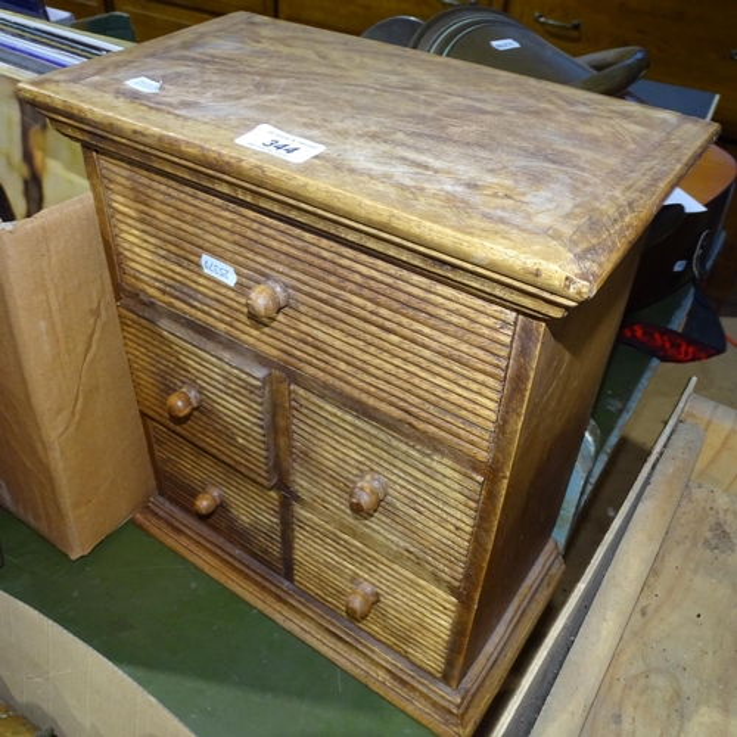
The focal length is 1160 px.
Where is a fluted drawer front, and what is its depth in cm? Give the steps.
Pixel: (316, 304)
Opposite edges: (106, 201), (498, 395)
Size in the image = sqrt((498 - 106)^2 + (395 - 201)^2) = 437 px
Real size ≈ 27.9 cm
Distance = focal length * real size / size in the image = 1160 * 27.9 / 437 = 74.1 cm
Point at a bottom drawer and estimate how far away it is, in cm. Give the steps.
Pixel: (373, 593)
Opposite edges: (295, 534), (447, 647)
Size in the image = sqrt((447 - 295)^2 + (647 - 534)^2) = 189 px
Real size ≈ 14.3 cm
Distance = focal length * real size / size in the image = 1160 * 14.3 / 189 = 87.8 cm
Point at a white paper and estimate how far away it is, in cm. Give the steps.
Pixel: (280, 143)
Opposite edges: (240, 136), (322, 152)
Size in the image = sqrt((322 - 240)^2 + (152 - 136)^2) = 84 px
Real size ≈ 5.0 cm
Distance = focal length * real size / size in the image = 1160 * 5.0 / 84 = 69.0 cm
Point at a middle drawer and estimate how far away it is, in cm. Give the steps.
Pixel: (383, 488)
Opposite edges: (291, 411), (467, 553)
Size in the image = sqrt((467 - 291)^2 + (553 - 411)^2) = 226 px
Real size ≈ 15.5 cm
Distance = focal length * real size / size in the image = 1160 * 15.5 / 226 = 79.6 cm
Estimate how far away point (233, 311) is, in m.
0.792
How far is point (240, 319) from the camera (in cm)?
79.2
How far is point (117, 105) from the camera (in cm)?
74.4
